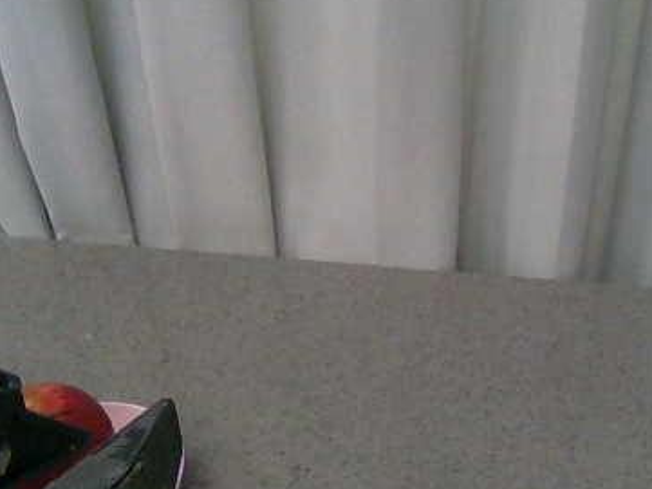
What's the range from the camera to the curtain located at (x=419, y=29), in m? 0.56
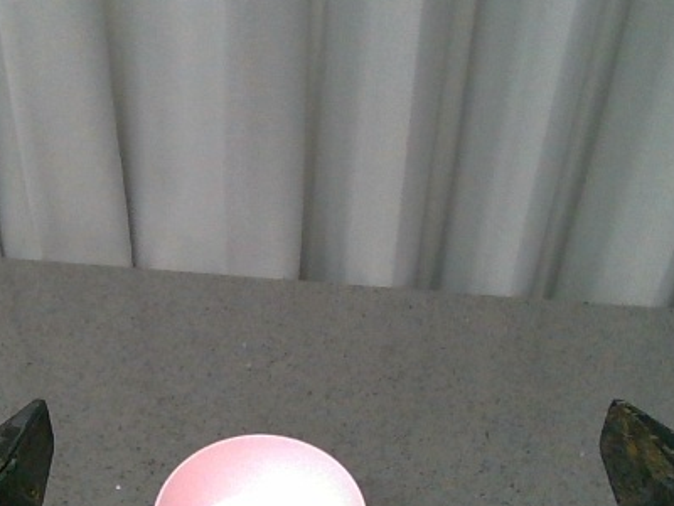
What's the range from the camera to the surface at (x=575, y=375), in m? 0.58
